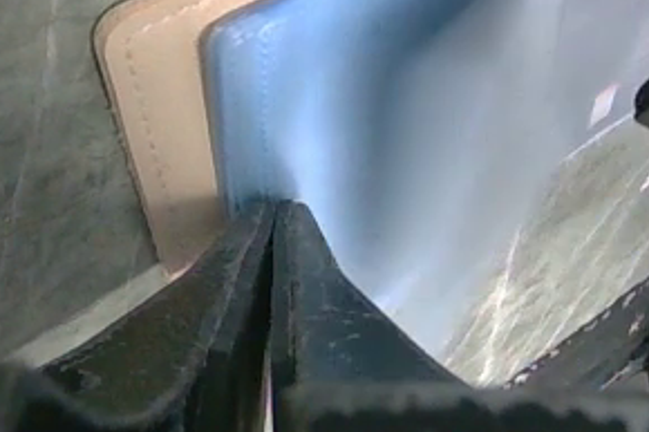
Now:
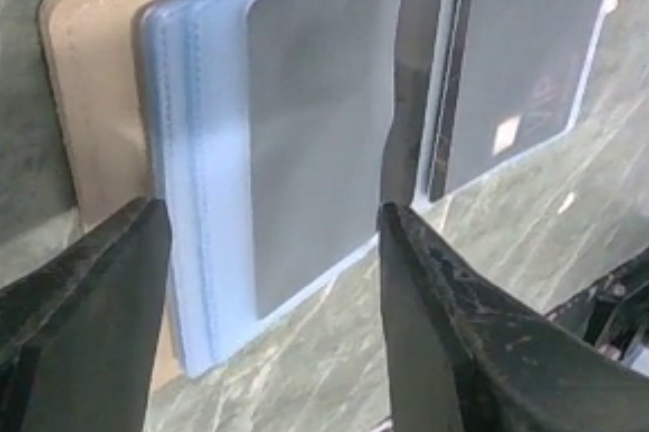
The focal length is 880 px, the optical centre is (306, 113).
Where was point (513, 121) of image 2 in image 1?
[610, 91]
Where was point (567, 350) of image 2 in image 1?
on the gripper
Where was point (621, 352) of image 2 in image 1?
on the gripper
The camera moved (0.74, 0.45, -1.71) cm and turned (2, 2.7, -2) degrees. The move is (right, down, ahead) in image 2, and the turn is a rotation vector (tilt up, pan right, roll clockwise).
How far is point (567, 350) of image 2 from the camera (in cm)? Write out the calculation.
Match in image 1: it moves with the camera, so can't triangulate
Depth by eye ≈ 8.4 cm
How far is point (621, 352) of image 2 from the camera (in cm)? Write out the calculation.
Match in image 1: it moves with the camera, so can't triangulate
Depth by eye ≈ 8.3 cm
